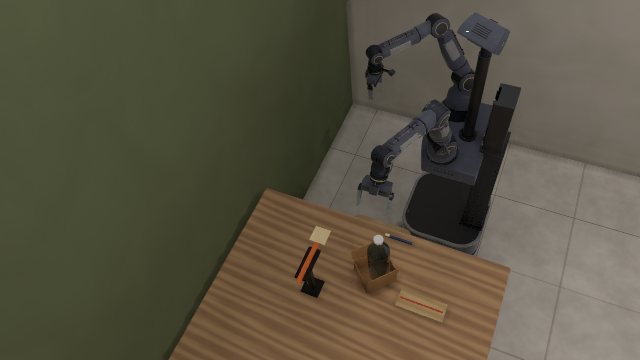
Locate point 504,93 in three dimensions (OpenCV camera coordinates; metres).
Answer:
(0.808, -0.379, 2.285)

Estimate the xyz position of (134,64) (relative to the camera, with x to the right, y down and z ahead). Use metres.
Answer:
(-0.595, -0.370, 1.674)

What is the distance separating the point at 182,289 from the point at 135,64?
1.131m

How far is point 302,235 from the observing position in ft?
8.653

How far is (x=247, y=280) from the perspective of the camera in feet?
8.297

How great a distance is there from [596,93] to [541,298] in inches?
49.10

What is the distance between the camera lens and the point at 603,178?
3.475m

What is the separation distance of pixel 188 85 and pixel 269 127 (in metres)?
0.820

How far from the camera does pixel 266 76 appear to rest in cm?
255.9

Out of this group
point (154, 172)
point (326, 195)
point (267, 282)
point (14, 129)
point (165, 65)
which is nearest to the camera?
point (14, 129)

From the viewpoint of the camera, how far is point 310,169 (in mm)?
3575

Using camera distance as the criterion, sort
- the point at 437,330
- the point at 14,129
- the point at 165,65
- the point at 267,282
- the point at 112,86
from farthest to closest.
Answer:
the point at 267,282 → the point at 437,330 → the point at 165,65 → the point at 112,86 → the point at 14,129

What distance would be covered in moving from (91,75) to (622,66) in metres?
2.698

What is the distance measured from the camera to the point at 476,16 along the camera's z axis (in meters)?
2.019

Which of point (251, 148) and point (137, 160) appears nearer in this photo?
point (137, 160)

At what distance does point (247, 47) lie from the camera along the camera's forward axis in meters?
2.307

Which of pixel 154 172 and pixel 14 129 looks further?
pixel 154 172

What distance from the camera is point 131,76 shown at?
66.02 inches

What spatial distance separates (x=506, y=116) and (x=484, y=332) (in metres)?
0.950

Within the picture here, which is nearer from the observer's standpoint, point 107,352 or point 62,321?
point 62,321

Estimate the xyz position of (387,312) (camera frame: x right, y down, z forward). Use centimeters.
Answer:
(30.7, 60.3, 237.4)

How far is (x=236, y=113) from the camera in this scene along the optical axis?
238.7 centimetres

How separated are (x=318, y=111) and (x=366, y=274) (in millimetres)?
1294
